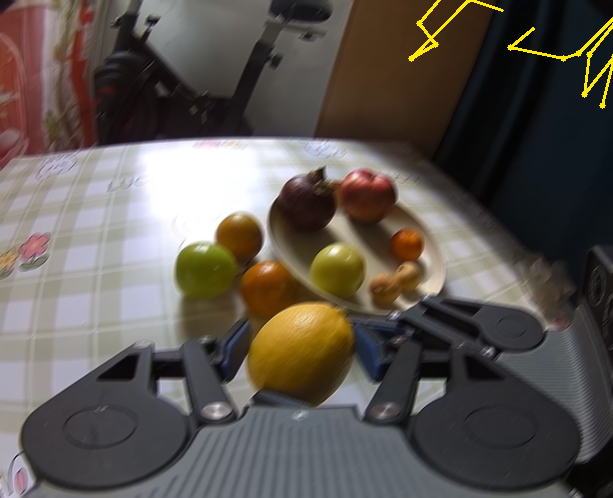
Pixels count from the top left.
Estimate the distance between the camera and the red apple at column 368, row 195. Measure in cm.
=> From the lens, the red apple at column 368, row 195 is about 29.9 cm away.
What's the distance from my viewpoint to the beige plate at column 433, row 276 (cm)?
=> The z-distance from the camera to the beige plate at column 433, row 276 is 28.2 cm.
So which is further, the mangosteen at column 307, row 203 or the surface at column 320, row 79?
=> When the mangosteen at column 307, row 203 and the surface at column 320, row 79 are compared by camera distance, the farther is the surface at column 320, row 79.
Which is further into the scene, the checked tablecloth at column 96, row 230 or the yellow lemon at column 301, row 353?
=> Between the yellow lemon at column 301, row 353 and the checked tablecloth at column 96, row 230, the one that lies farther from the camera is the checked tablecloth.
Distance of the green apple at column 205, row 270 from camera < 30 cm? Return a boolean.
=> true
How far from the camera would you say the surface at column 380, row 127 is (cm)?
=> Along the camera's viewing axis, the surface at column 380, row 127 is 63.6 cm out.
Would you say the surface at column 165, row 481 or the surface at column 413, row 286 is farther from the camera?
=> Of the two, the surface at column 165, row 481 and the surface at column 413, row 286, the farther is the surface at column 413, row 286.
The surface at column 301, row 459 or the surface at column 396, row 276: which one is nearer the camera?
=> Checking the surface at column 301, row 459 against the surface at column 396, row 276, the one with less depth is the surface at column 301, row 459.
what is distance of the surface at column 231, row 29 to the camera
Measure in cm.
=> The distance between the lens and the surface at column 231, row 29 is 93.0 cm.
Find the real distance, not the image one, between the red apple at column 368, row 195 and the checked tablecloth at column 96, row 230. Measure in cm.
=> A straight line from the red apple at column 368, row 195 to the checked tablecloth at column 96, row 230 would be 29.5 cm long.
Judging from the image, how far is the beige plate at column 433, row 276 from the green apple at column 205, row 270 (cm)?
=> Measured point to point, the beige plate at column 433, row 276 and the green apple at column 205, row 270 are 22.5 cm apart.
